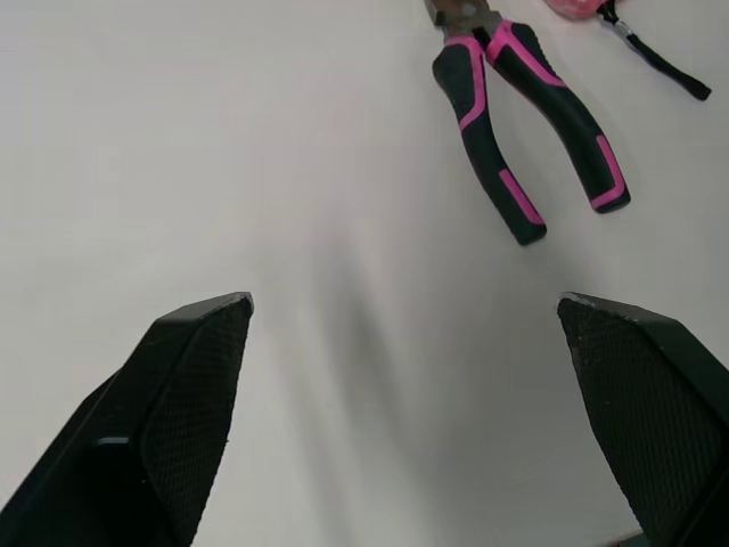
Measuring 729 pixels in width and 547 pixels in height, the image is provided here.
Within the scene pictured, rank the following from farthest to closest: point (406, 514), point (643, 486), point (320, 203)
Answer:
point (320, 203)
point (406, 514)
point (643, 486)

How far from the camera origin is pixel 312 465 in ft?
0.533

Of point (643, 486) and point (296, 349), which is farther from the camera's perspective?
point (296, 349)

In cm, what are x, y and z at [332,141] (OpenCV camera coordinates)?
(-1.5, -5.7, 20.0)

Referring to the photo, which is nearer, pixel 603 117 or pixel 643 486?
pixel 643 486

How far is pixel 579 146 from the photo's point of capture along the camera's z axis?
0.190 m

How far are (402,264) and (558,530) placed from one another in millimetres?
109

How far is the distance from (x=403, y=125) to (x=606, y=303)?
135 mm

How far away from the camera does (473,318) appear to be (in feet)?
0.582

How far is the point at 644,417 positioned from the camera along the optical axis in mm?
70

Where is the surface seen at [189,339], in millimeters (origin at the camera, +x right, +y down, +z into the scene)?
(-27, 11, 69)

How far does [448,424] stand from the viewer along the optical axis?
0.167 m

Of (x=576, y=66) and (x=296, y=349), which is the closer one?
(x=296, y=349)

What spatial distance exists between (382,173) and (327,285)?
5.5 cm

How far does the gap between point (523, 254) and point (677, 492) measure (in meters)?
0.127

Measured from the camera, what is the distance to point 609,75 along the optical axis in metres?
0.207

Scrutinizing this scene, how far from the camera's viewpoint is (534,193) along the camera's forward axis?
18.9 cm

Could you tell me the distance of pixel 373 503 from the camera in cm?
16.0

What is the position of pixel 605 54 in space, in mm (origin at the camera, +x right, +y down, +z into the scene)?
(115, -103, 211)

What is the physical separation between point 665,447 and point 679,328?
0.019m

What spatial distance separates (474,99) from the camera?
19.3cm

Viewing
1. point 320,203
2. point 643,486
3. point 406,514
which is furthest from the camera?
point 320,203

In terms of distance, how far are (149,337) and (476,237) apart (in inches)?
5.63
